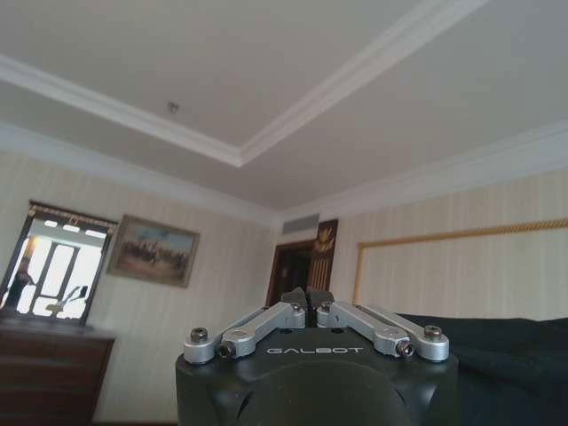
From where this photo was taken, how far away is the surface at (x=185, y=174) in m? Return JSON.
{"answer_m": 3.62}
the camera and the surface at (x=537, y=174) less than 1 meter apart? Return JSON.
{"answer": false}
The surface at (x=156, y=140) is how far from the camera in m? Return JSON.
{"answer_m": 2.94}
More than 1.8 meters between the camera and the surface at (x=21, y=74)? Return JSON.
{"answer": true}
